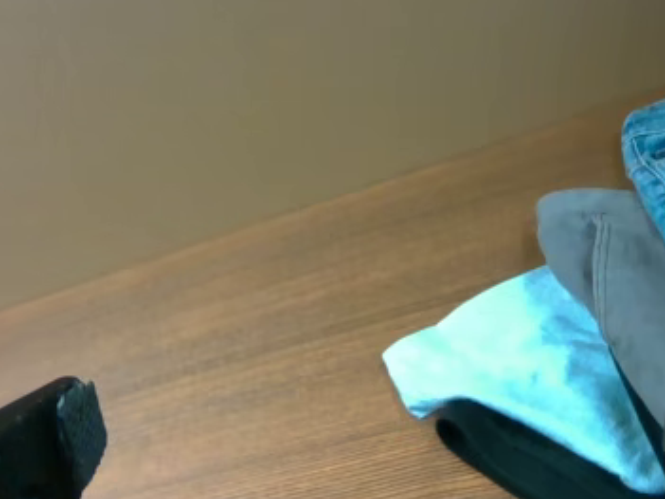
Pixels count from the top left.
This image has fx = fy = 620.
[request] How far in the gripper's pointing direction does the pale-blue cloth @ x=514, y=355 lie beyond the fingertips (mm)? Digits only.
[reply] 204
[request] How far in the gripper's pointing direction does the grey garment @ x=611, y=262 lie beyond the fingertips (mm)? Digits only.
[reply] 196
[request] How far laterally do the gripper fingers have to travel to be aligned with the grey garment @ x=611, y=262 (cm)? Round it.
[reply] right: 11
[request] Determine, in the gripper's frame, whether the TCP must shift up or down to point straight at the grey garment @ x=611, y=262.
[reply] down
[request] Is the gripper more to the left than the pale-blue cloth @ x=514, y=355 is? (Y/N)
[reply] Y
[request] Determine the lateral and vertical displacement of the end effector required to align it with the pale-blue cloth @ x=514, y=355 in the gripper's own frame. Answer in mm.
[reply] right: 72, down: 161
